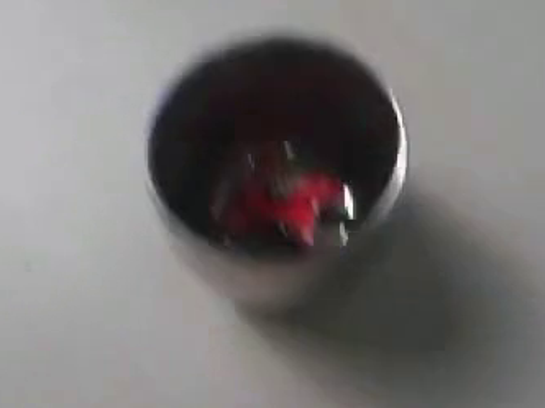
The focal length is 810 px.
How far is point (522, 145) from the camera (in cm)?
27.1
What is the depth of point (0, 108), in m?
0.278
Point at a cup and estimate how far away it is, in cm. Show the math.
Pixel: (286, 92)
Edge pixels: (177, 247), (370, 71)
Size in pixels = √((370 - 177)² + (247 - 71)²) = 261 px
True size ≈ 6.6 cm
Depth = focal length · true size / size in pixels = 810 · 6.6 / 261 = 20.5 cm
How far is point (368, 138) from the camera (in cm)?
22.2
